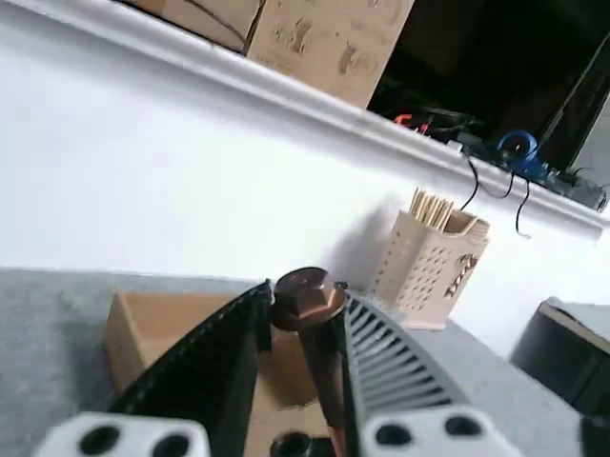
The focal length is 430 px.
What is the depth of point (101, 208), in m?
0.451
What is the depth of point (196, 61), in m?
0.395
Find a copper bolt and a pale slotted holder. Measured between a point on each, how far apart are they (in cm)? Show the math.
Copper bolt: pixel (309, 297), depth ≈ 10.9 cm
Pale slotted holder: pixel (429, 267), depth ≈ 60.6 cm
Difference in the image plane ≈ 17.8 cm
Depth difference = 60.6 − 10.9 = 49.7 cm
Straight-line distance = √(difference in the image plane² + depth difference²) = √(17.8² + 49.7²) = 52.8 cm
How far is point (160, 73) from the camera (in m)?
0.423
